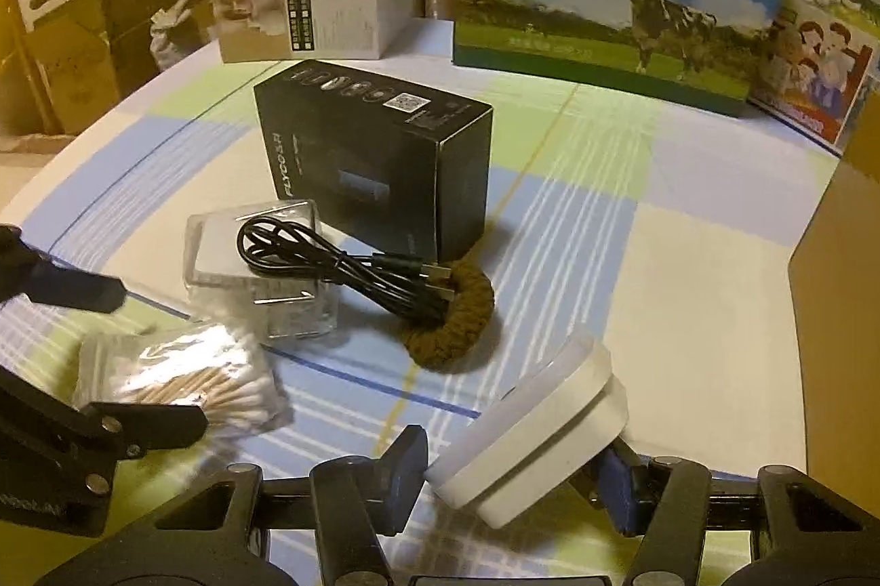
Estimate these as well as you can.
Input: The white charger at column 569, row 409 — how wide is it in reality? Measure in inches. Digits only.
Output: 1.0
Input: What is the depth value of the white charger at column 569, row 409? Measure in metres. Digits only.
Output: 0.117
